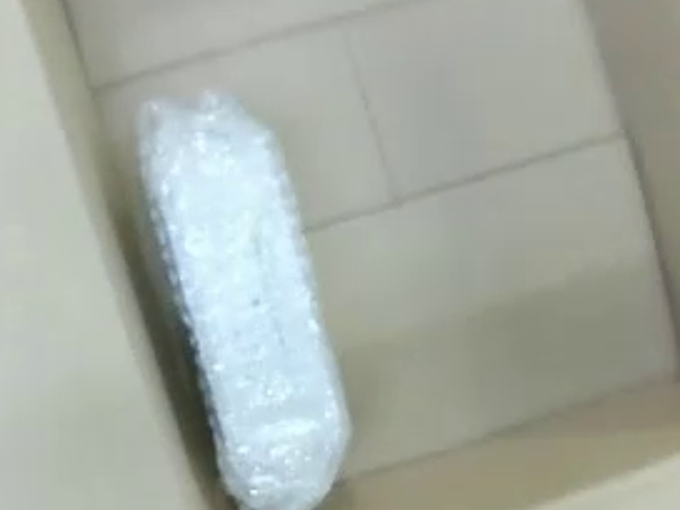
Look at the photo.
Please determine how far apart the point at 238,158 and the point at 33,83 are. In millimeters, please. 85mm
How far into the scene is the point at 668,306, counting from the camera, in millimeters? 457mm
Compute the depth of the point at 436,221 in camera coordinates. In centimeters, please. 44.1cm
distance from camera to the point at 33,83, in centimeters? 31.6cm
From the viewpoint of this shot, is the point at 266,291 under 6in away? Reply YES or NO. NO
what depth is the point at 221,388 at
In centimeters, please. 35.0cm
